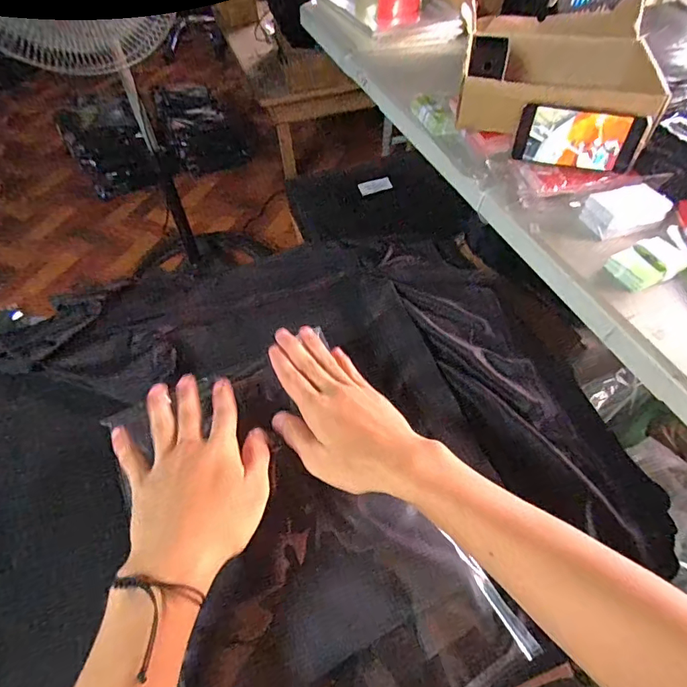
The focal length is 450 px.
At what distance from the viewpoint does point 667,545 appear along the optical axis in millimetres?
410

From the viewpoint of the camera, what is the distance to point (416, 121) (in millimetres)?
779

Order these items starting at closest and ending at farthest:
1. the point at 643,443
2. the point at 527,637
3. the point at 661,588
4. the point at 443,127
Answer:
the point at 661,588 < the point at 527,637 < the point at 643,443 < the point at 443,127

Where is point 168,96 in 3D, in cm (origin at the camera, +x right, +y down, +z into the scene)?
(-80.0, -113.7, 211.0)

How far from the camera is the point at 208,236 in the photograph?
1545mm

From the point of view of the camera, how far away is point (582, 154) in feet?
2.036

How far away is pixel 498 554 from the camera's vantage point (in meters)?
0.313

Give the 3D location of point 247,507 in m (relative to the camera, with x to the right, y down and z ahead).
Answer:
(-0.068, 0.119, 0.328)

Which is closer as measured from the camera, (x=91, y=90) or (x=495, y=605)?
(x=495, y=605)

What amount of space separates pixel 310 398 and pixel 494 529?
0.587 feet

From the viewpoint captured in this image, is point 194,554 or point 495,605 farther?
point 495,605

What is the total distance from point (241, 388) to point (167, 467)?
0.133 meters

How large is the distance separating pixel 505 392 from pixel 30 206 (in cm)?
242.0

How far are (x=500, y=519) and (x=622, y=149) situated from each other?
1.852 feet

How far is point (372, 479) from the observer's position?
356 mm

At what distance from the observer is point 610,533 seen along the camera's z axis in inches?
15.34

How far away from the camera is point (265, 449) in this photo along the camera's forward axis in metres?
0.373

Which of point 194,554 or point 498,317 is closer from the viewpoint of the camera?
point 194,554

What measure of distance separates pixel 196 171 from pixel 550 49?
5.061 feet

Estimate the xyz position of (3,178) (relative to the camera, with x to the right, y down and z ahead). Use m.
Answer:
(-1.592, -0.773, 2.189)

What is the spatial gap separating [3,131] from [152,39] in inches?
68.37

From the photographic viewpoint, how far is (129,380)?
0.485 meters

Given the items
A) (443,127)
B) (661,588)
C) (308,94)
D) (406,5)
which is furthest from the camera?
(308,94)
